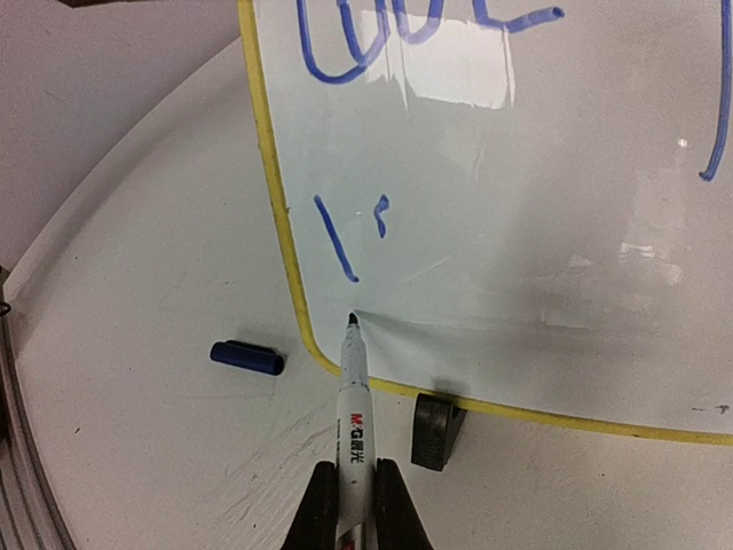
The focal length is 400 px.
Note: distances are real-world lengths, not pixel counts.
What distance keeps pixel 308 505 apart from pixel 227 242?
21.9 cm

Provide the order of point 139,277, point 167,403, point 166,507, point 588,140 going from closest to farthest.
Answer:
point 588,140 → point 166,507 → point 167,403 → point 139,277

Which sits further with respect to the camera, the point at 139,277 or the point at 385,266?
the point at 139,277

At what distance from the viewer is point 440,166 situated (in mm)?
102

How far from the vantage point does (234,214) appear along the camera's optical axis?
0.901ft

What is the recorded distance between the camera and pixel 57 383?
0.251 meters

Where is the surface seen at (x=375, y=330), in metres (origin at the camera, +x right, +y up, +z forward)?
(0.006, -0.020, 0.144)

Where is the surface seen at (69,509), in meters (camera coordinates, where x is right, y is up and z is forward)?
(-0.199, -0.160, 0.189)

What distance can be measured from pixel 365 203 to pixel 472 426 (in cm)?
10.6

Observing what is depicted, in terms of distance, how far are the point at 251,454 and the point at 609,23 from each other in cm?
21.6

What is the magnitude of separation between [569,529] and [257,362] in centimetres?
16.7

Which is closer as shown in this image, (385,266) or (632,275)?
(632,275)

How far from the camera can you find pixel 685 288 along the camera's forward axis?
8.5cm

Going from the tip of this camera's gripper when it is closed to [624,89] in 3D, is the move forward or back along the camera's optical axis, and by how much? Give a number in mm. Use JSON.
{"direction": "back", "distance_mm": 23}

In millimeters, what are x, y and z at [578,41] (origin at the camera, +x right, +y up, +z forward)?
(51, 54, 70)

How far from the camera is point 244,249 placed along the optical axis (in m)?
0.253

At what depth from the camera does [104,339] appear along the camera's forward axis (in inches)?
10.07

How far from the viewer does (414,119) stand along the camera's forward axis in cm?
9.9

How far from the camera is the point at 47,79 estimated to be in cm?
34.1

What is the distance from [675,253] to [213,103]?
436mm

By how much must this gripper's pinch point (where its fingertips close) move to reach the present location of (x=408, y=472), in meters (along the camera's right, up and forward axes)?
(0.019, -0.033, 0.061)

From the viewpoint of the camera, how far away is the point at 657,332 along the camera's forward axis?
0.313 feet

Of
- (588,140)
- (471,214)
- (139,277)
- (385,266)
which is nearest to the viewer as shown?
(588,140)

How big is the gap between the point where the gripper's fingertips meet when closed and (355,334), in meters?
0.049

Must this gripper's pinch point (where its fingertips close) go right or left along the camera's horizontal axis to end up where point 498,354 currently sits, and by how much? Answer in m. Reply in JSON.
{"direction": "right", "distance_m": 0.045}

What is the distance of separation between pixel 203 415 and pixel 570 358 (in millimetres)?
184

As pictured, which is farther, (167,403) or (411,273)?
(167,403)
